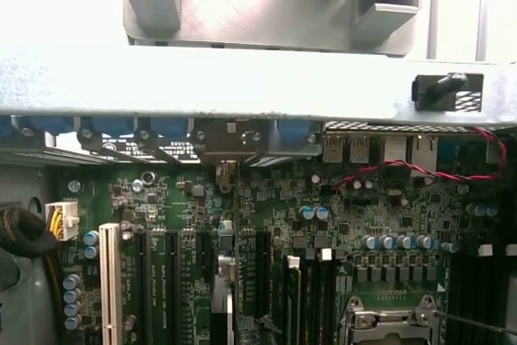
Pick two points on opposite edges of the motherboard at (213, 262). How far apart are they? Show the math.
Physical size ≈ 27.3 cm
Edge pixels: (63, 262), (449, 262)
Size in pixels = 449 - 63 = 386 px
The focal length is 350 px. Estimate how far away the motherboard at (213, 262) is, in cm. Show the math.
Depth = focal length × physical size / size in pixels = 350 × 27.3 / 386 = 24.8 cm
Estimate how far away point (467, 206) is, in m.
0.253
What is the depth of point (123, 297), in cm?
24.0
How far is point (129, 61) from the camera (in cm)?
8.5
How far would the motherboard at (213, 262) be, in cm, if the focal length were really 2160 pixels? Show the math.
Depth = focal length × physical size / size in pixels = 2160 × 27.3 / 386 = 152.8 cm
